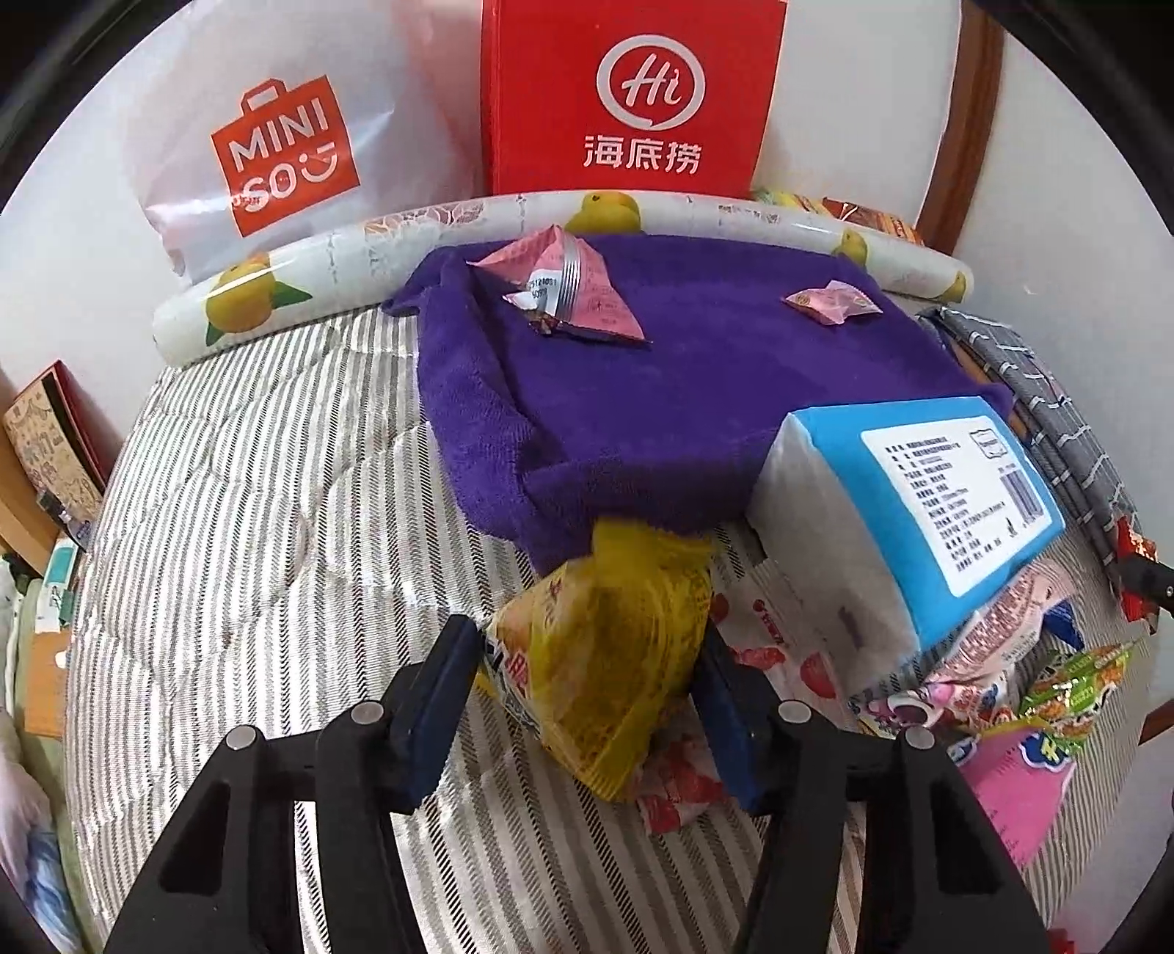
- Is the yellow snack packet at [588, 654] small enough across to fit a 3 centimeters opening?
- No.
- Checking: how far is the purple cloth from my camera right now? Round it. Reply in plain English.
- Somewhere near 20 centimeters.
